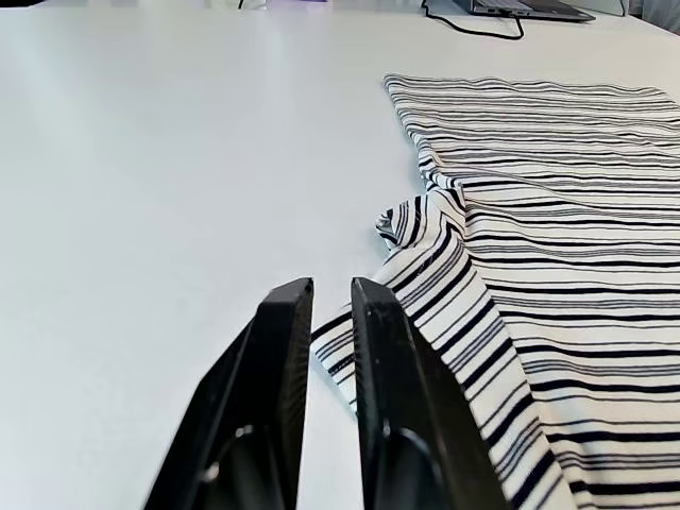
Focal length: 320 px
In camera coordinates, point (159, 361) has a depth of 15 cm.
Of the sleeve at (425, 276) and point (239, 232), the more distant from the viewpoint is point (239, 232).
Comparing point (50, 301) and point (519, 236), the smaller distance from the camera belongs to point (50, 301).
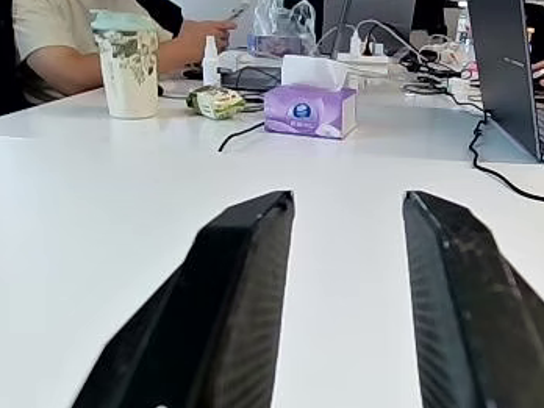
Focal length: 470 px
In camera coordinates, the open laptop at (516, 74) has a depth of 59 cm.
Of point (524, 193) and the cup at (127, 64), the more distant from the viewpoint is the cup at (127, 64).
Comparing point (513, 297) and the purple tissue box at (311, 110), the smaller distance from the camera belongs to point (513, 297).
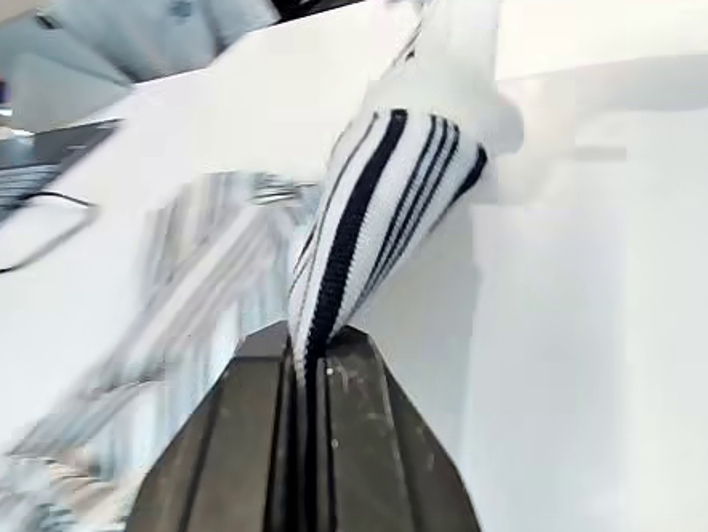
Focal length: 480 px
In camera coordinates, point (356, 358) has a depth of 7 cm.
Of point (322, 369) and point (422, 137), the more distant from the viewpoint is point (422, 137).
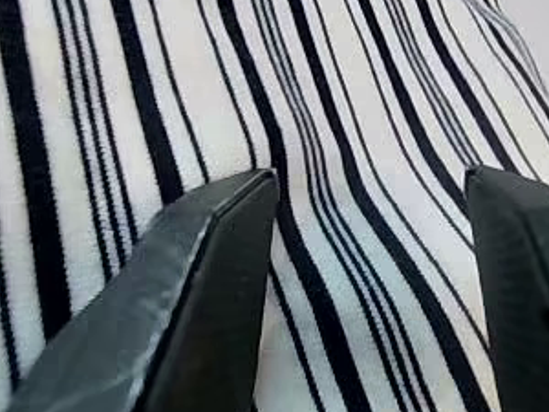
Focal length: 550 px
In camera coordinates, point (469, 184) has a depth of 10 cm.
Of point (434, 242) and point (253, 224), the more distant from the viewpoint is point (434, 242).
